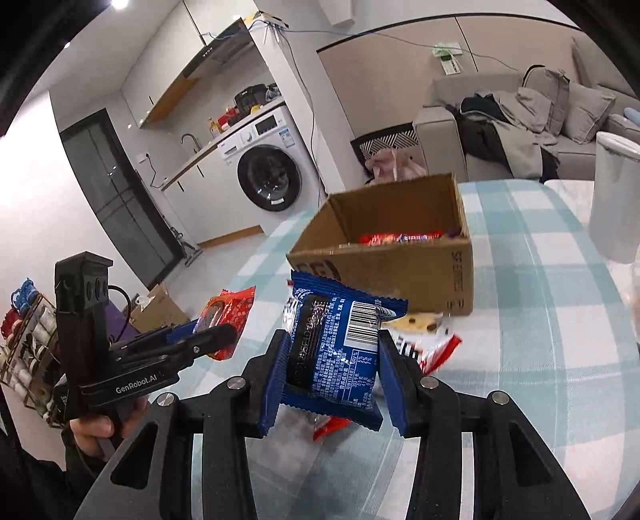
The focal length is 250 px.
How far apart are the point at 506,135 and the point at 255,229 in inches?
77.48

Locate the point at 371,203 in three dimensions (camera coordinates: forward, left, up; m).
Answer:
(0.363, -0.061, 0.113)

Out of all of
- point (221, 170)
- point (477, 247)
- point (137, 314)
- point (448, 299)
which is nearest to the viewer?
point (448, 299)

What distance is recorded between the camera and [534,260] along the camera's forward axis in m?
0.243

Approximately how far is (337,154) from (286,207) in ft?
1.595

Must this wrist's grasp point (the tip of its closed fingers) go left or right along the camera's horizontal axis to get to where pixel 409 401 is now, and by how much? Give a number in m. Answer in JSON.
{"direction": "right", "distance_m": 0.024}

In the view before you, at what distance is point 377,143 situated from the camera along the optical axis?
5.327ft

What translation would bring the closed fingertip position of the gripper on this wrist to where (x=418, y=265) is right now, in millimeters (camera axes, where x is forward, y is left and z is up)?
(91, -80, 47)

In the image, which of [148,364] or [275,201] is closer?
[148,364]

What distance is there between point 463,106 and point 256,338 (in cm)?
142.6

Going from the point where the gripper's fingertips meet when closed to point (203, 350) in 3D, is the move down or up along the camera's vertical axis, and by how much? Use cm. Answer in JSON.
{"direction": "down", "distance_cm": 2.0}

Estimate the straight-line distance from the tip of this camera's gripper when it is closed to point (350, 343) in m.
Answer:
0.023

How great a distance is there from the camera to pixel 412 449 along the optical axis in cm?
16.2

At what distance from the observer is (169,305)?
129.1 centimetres

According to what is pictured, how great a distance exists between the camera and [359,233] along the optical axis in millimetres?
413

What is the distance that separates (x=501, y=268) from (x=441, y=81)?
1.581 meters

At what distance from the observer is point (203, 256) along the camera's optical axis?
2.375 meters

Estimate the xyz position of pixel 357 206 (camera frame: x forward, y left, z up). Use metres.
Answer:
(0.376, -0.040, 0.111)

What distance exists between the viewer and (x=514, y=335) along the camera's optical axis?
0.638 ft

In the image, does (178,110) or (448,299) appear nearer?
(448,299)

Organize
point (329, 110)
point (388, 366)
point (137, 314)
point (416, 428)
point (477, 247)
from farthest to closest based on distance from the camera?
point (329, 110)
point (137, 314)
point (477, 247)
point (388, 366)
point (416, 428)

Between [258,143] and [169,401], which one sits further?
[258,143]

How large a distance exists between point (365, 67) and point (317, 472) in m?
2.001

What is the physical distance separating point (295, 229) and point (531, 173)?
96.0 centimetres

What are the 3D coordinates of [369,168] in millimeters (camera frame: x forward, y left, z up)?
(1724, -285, 824)

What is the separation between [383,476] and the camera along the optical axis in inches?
5.96

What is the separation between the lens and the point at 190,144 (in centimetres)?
217.4
